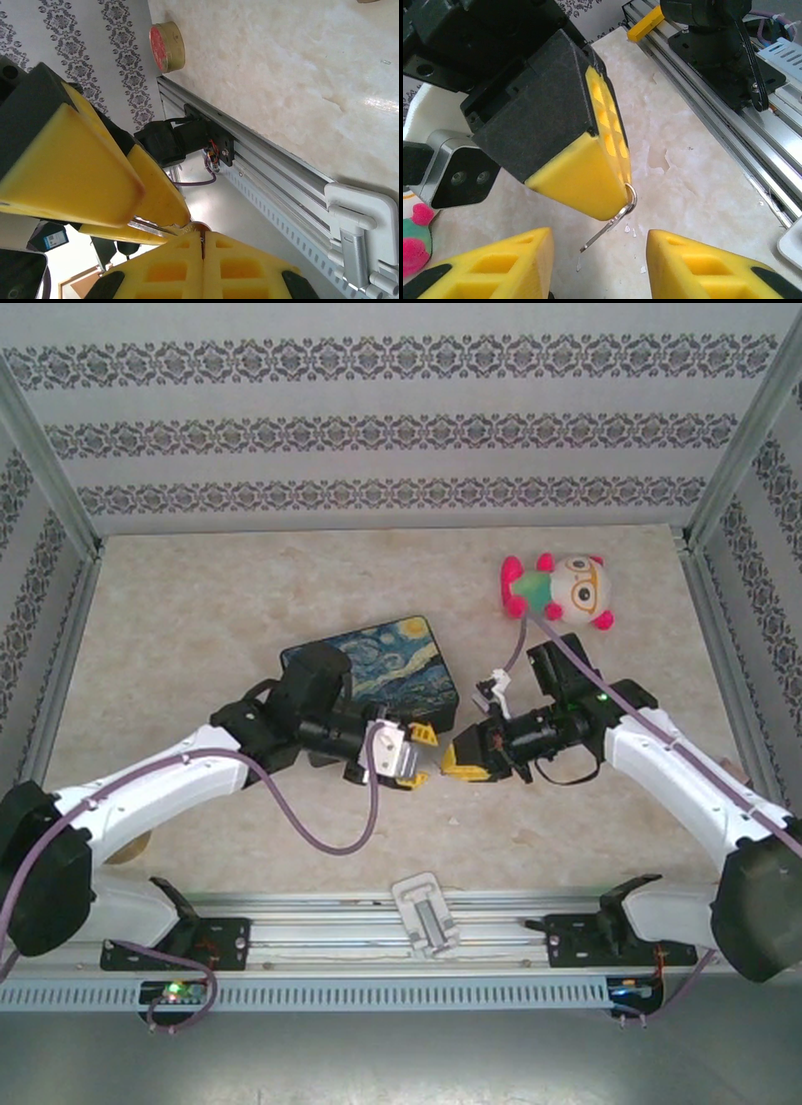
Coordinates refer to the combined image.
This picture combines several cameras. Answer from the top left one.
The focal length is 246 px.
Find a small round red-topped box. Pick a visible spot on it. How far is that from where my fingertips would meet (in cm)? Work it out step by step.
Where the fingertips would meet: pixel (201, 244), depth ≈ 9.3 cm
Small round red-topped box: pixel (167, 47), depth ≈ 47.4 cm
Forward = object depth - fingertip depth = 47.4 - 9.3 = 38.1 cm
Right of the fingertips ≈ -6.3 cm
Down from the fingertips ≈ -23.8 cm
Total distance = √(forward² + right² + down²) = √(38.1² + (-6.3)² + (-23.8)²) = 45.4 cm
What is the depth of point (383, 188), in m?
0.21
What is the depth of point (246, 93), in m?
0.35
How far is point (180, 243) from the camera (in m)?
0.08
